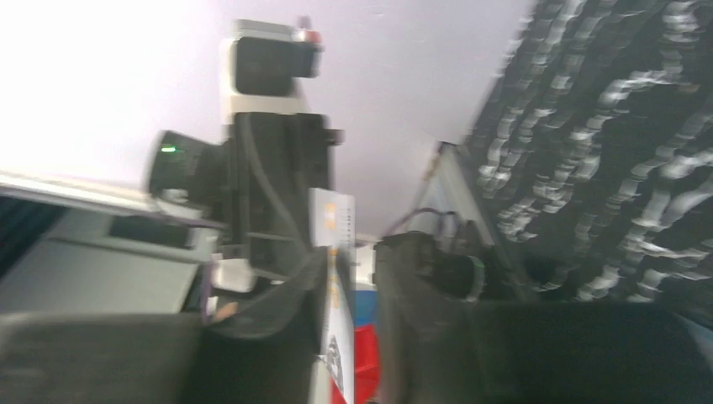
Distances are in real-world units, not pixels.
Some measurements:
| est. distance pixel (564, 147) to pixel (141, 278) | 314.1 cm. |
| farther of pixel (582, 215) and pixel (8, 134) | Pixel (8, 134). |
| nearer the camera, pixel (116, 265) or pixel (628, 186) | Pixel (628, 186). |
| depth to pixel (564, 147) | 40.5 cm. |
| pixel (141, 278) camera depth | 281.8 cm. |
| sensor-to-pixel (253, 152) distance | 21.7 cm. |
